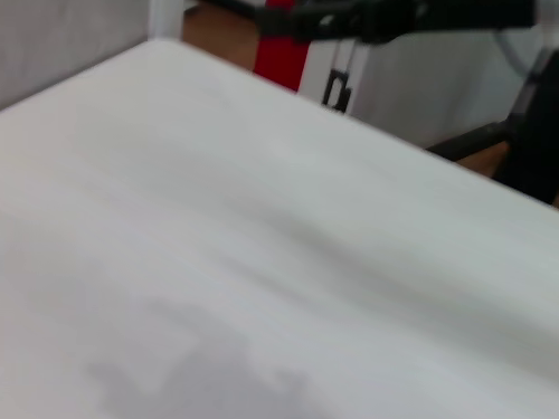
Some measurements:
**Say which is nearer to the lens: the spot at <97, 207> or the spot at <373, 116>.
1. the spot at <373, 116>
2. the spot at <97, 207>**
2.

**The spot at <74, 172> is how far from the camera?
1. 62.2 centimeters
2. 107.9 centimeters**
1.

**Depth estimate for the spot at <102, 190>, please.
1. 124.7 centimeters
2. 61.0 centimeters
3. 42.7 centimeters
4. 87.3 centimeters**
2.

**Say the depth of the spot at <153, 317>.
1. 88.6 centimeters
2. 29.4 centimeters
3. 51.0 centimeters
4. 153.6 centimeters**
3.

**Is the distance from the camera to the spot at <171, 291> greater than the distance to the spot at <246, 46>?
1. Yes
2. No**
2.

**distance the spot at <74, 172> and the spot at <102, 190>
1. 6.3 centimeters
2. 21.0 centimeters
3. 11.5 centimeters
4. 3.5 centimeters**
4.

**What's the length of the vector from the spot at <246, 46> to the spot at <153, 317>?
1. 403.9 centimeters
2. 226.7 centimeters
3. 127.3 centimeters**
2.

